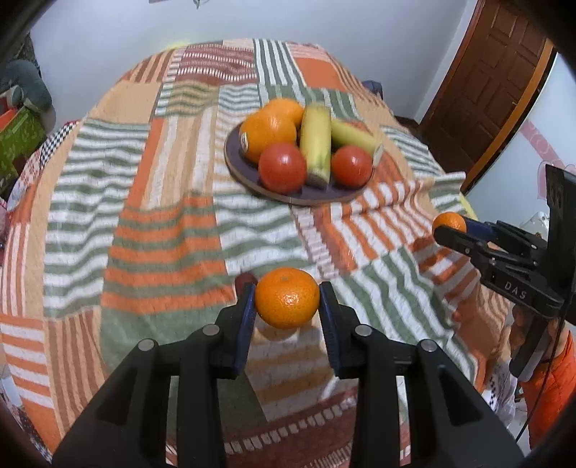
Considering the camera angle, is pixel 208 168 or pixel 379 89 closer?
pixel 208 168

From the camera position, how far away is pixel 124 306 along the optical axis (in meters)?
0.13

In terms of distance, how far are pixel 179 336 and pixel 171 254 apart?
0.08 meters

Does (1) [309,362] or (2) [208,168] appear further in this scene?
(2) [208,168]

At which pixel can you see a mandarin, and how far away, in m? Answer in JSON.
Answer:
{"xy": [287, 298], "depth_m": 0.101}

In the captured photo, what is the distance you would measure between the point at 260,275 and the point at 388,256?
4.95 inches

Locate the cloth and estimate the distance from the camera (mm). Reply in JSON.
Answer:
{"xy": [158, 230], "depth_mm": 193}

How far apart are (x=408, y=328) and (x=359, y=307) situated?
0.05 meters

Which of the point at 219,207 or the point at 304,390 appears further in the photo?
the point at 219,207

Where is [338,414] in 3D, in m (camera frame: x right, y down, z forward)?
(0.034, 0.125, 0.110)

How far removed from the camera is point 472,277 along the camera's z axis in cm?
21.3

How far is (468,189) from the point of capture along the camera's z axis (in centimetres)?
100.1

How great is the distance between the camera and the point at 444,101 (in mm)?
1405

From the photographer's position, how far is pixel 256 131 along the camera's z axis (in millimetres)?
222

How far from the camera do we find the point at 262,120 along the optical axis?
22.1cm

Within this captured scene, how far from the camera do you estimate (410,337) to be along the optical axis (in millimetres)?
155

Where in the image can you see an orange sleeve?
(550,389)

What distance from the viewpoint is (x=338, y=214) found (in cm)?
22.6

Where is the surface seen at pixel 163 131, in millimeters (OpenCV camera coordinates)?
(-195, -157, 278)

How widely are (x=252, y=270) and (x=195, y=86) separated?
37.0 cm
